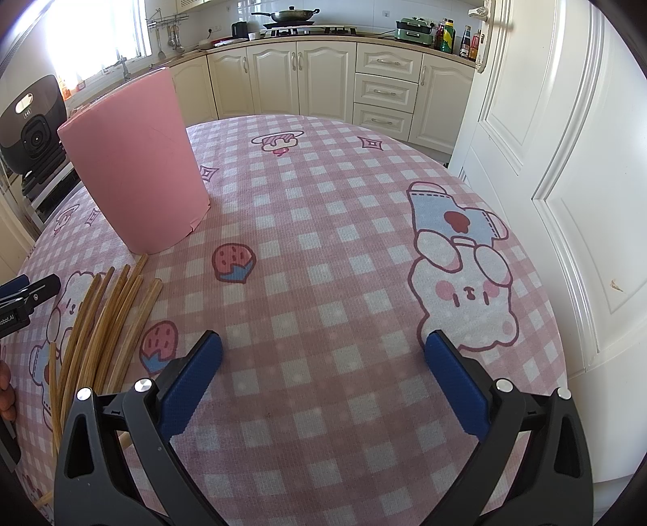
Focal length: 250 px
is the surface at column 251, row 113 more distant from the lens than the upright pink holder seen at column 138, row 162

Yes.

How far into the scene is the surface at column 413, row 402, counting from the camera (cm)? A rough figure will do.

Approx. 9 cm.

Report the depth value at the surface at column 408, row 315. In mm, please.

Approx. 118 mm.

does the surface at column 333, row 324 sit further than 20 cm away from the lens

No.

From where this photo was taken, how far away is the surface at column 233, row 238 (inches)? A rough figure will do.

Approx. 6 in.

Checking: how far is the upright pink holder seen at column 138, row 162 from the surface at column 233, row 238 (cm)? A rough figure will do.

Approx. 8 cm.

